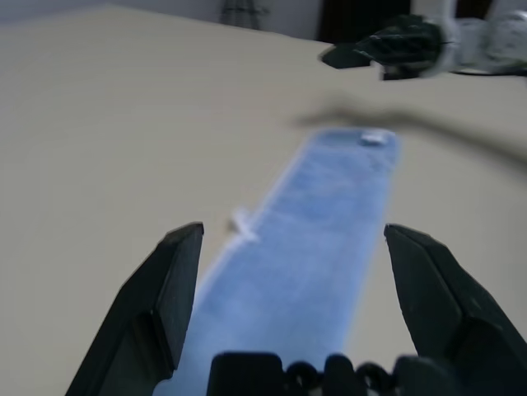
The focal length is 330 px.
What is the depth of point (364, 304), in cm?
24.8
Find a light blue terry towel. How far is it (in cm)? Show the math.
Location: (281, 292)
Endpoints: (230, 245), (356, 299)
Size in the image = √((356 - 230)² + (299 - 245)²) = 137 px
Actual size ≈ 11.1 cm
Depth = focal length · actual size / size in the image = 330 · 11.1 / 137 = 26.7 cm
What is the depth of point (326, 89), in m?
0.518
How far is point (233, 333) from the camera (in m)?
0.222
